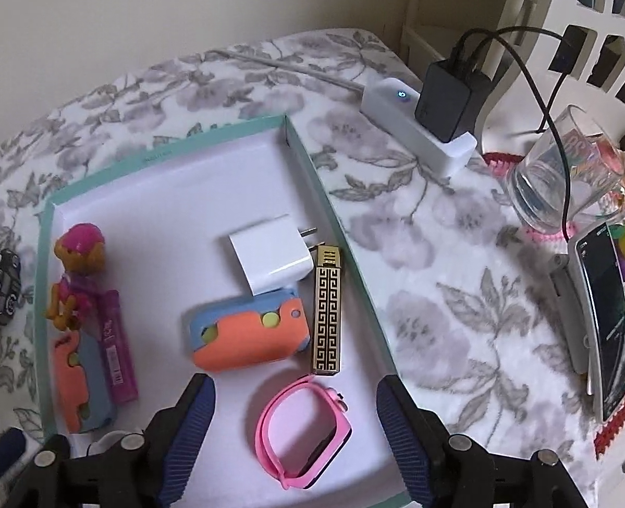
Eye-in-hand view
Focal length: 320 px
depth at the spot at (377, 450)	16.6 cm
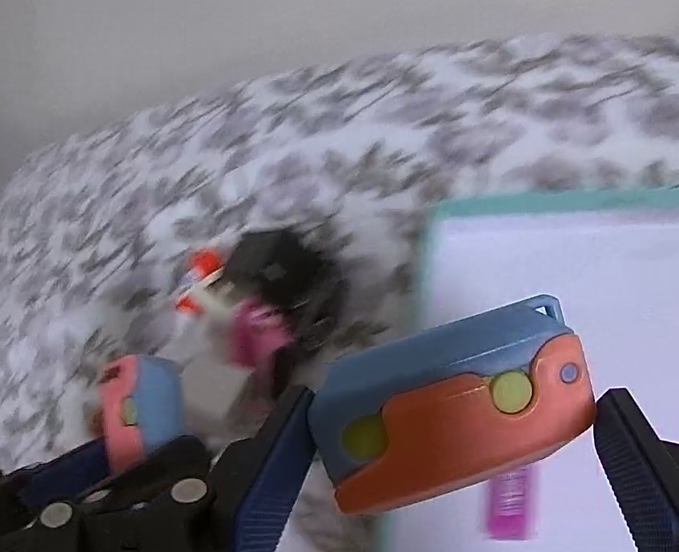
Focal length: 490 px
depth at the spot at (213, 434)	25.8 cm
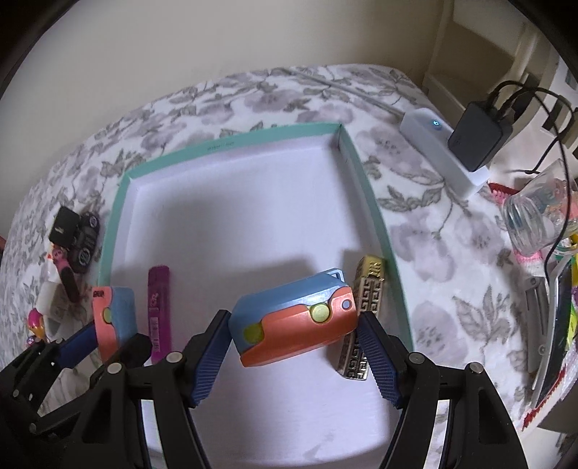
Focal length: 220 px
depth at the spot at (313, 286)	11.0 cm
